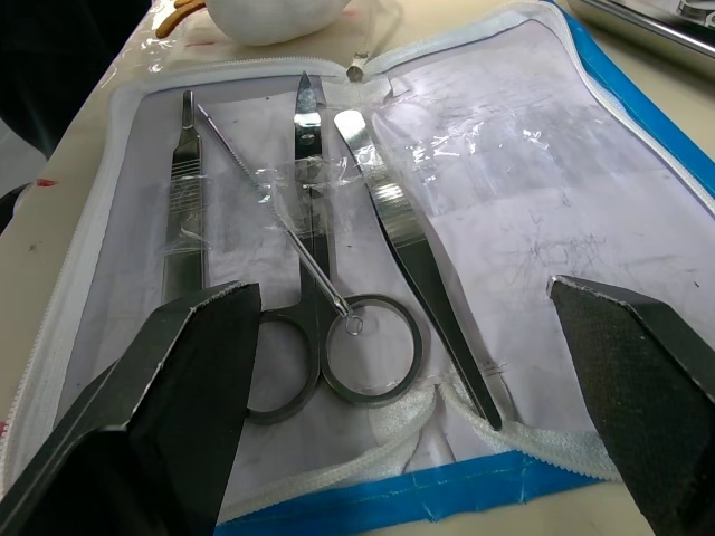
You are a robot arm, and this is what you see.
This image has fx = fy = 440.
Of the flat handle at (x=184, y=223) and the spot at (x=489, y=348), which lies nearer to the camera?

The spot at (x=489, y=348).

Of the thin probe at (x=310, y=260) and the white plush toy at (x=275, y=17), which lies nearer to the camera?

The thin probe.

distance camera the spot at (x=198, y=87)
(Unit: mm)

Approximately 182 millimeters.

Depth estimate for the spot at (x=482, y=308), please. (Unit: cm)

Approximately 10.8 centimeters.

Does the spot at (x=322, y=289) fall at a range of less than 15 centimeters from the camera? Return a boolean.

True

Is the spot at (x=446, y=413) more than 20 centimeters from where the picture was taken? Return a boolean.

False

